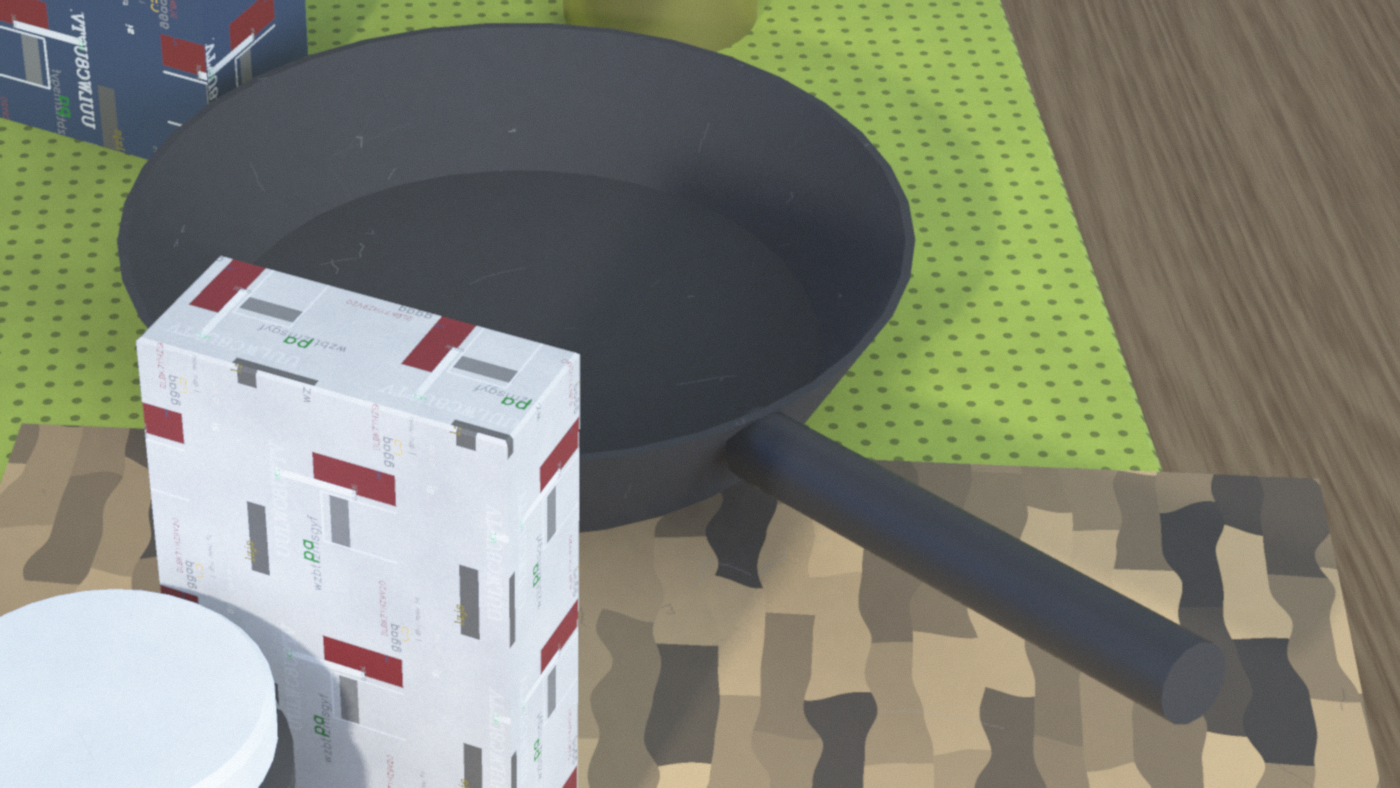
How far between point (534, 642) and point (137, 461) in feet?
0.818

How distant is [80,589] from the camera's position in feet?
2.884

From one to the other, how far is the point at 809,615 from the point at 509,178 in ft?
0.770

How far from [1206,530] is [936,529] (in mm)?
128

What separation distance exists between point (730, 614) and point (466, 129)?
24.2 centimetres

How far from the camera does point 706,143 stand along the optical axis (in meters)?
1.036

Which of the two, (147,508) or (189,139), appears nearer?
(147,508)

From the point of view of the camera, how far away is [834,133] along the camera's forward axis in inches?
39.54

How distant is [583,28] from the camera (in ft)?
3.435

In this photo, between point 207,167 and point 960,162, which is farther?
point 960,162

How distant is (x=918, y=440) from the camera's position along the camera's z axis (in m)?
0.945

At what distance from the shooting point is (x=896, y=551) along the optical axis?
82.8 centimetres

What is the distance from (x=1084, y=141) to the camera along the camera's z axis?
7.848ft

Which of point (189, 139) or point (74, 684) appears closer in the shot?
point (74, 684)

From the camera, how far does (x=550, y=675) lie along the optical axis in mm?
732

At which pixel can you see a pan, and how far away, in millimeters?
[632, 268], 1007 millimeters

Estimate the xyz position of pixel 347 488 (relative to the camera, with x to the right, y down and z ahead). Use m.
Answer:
(-0.078, 0.021, 0.693)

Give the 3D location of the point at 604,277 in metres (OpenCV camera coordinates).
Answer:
(-0.030, -0.037, 1.002)
